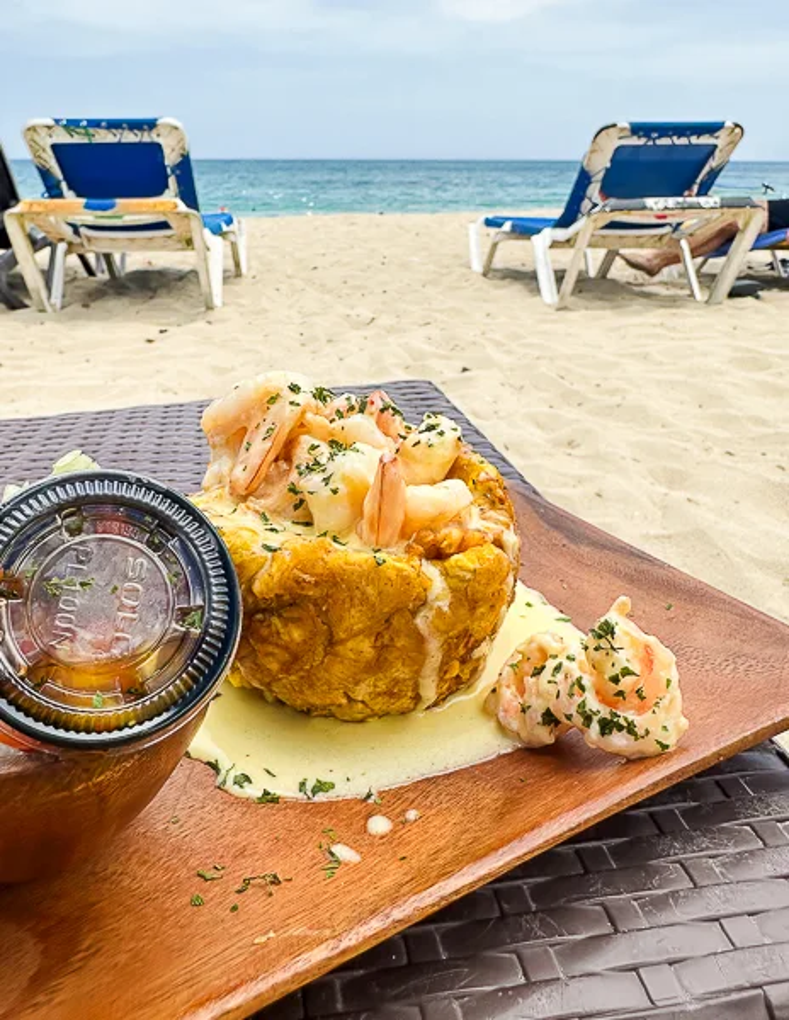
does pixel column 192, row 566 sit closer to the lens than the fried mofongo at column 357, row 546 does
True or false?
True

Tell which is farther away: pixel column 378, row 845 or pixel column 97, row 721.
Pixel column 378, row 845

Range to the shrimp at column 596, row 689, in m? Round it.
0.34 metres

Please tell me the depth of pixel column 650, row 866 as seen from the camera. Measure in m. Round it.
0.33 metres

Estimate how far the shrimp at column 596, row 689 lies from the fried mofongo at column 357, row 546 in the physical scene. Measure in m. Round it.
0.08 metres

